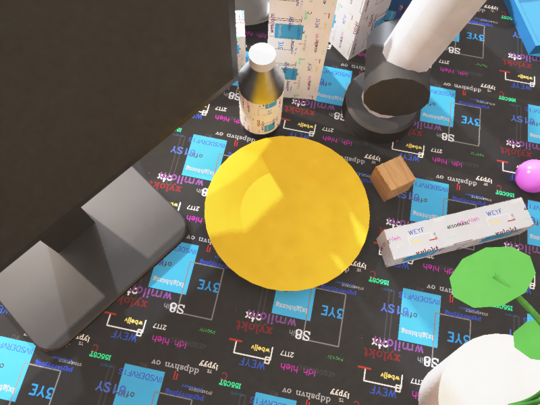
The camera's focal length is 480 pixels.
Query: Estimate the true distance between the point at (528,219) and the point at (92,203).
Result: ~53.5 centimeters
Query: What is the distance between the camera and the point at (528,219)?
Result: ~58.1 centimeters
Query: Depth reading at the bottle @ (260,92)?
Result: ~55.4 centimeters
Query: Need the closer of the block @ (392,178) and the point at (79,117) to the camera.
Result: the point at (79,117)
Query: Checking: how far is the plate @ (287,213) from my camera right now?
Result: ~61.0 centimeters
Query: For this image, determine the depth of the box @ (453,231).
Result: ~57.3 centimeters
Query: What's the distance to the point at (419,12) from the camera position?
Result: ~47.6 centimeters
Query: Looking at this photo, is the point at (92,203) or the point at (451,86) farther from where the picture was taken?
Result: the point at (451,86)
